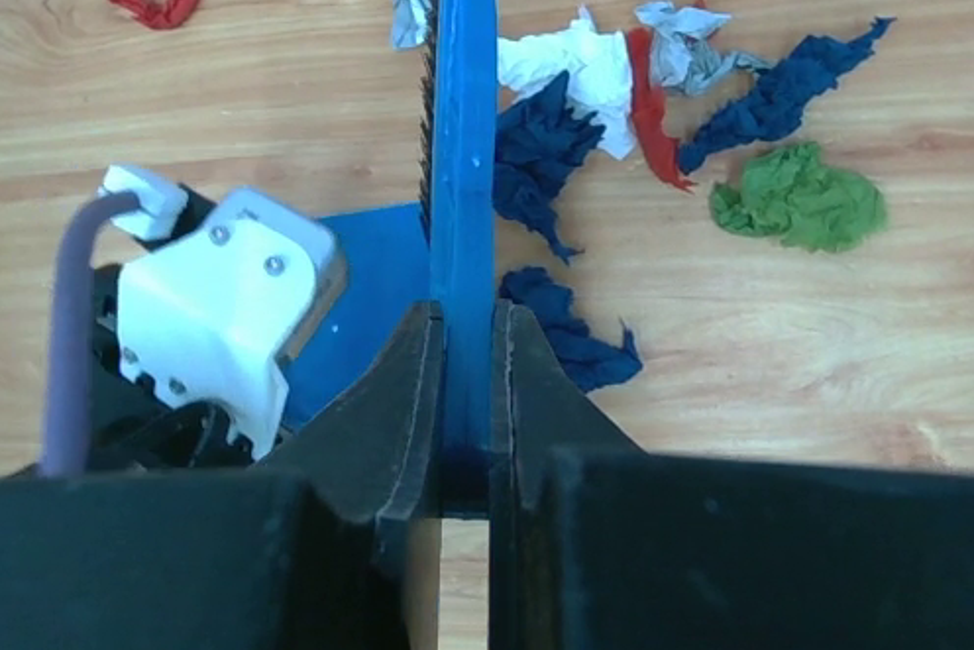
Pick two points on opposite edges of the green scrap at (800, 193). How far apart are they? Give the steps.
True span ~ 4.6 cm
Edge pixels: (789, 246), (812, 142)
Span in pixels = sqrt((812 - 789)**2 + (246 - 142)**2) = 107 px
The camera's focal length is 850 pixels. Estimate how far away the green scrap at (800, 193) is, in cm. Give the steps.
Depth = focal length * true span / span in pixels = 850 * 4.6 / 107 = 36.5 cm
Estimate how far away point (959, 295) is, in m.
0.368
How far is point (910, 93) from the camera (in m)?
0.375
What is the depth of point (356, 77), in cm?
42.7
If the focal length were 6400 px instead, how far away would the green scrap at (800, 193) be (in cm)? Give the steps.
Depth = focal length * true span / span in pixels = 6400 * 4.6 / 107 = 275.1 cm
